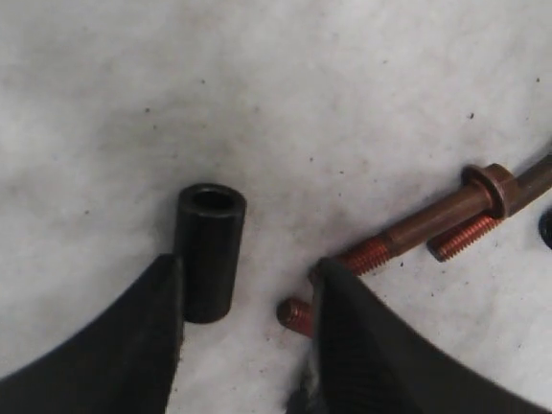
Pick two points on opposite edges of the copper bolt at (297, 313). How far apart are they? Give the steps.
Physical size ≈ 1.0 cm
Endpoints: (291, 330), (303, 300)
Size in the image = √((303 − 291)² + (330 − 300)²) = 32 px
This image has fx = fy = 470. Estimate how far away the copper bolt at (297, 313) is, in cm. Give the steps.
Depth = focal length × physical size ÷ size in the image = 470 × 1.0 ÷ 32 = 14.7 cm
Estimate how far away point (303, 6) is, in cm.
11.6
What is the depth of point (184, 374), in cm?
15.3
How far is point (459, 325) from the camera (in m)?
0.207
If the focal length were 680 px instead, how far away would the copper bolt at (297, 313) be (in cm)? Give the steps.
Depth = focal length × physical size ÷ size in the image = 680 × 1.0 ÷ 32 = 21.2 cm
